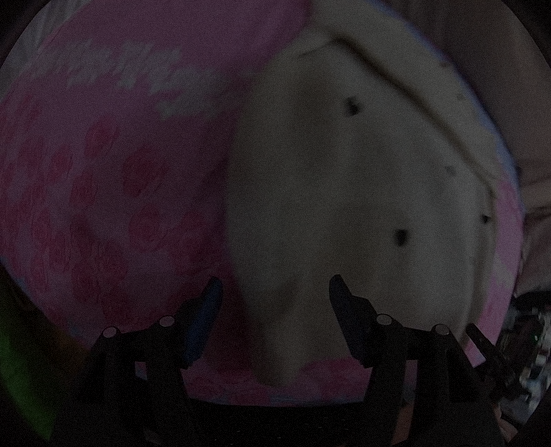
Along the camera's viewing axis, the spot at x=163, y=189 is 12 cm out.
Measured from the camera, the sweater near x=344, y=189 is 14 cm away.
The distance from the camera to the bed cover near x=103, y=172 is 11 cm.
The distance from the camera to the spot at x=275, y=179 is 13 cm.
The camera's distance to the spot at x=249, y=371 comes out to 13 cm.
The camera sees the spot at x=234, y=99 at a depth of 14 cm.
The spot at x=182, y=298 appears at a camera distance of 12 cm.
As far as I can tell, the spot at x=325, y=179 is 14 cm from the camera.
